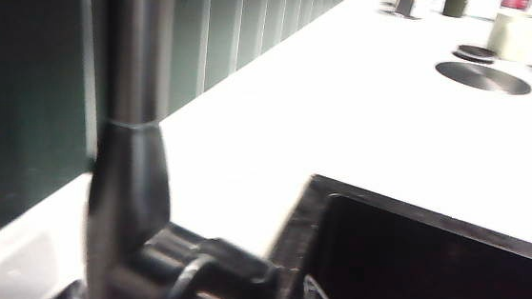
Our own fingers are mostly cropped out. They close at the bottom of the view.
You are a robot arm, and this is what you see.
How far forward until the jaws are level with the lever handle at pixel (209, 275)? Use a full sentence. The forward distance from the fingertips along the gripper's axis to the lever handle at pixel (209, 275) is 0.059 meters.
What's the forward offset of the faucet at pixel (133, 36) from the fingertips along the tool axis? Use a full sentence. The faucet at pixel (133, 36) lies ahead of the gripper tips, along the gripper axis, by 0.086 meters.
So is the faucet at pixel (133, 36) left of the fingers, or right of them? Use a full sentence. Compared with the jaws, the faucet at pixel (133, 36) is off to the left.
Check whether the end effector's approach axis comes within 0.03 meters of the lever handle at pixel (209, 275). No
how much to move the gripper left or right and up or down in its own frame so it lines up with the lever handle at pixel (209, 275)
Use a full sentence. To center the lever handle at pixel (209, 275) on the tool axis, the gripper moves 0.002 meters to the left and 0.060 meters down.
